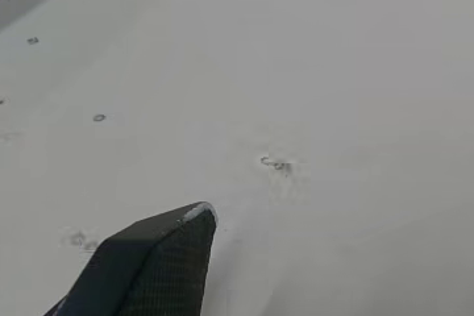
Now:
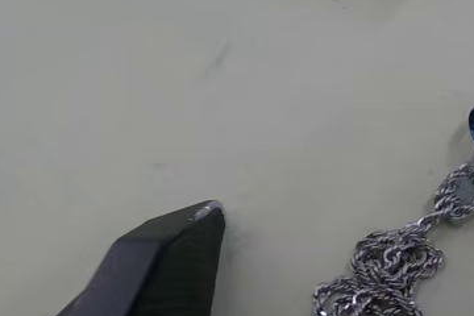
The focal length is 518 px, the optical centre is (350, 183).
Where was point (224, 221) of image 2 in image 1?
on the gripper
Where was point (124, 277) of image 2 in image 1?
on the gripper
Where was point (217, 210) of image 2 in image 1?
on the gripper
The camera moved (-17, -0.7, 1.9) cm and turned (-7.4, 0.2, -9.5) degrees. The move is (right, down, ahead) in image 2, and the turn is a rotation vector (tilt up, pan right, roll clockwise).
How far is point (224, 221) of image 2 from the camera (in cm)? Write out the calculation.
In image 1: it moves with the camera, so can't triangulate
Depth by eye ≈ 10.3 cm
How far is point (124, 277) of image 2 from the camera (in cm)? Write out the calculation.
In image 1: it moves with the camera, so can't triangulate
Depth by eye ≈ 6.6 cm
